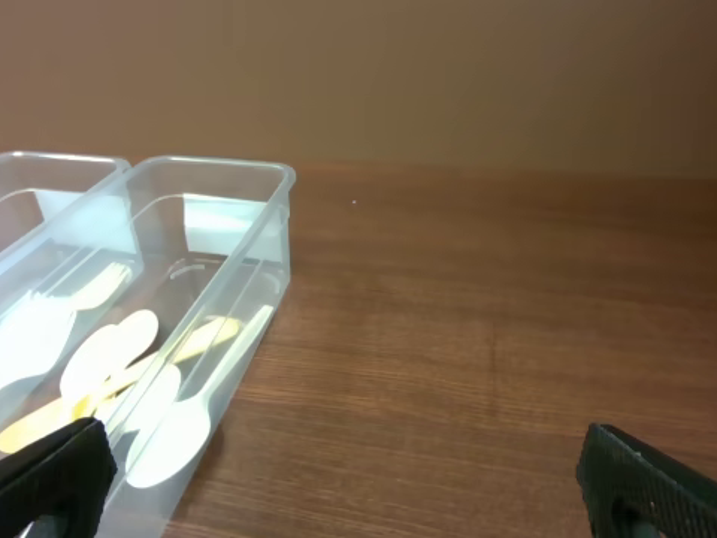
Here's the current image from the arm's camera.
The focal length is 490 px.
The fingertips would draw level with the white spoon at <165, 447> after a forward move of 0.13 metres.
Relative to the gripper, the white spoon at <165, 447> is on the left.
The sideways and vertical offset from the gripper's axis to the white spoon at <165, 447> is 0.10 metres left and 0.13 metres down.
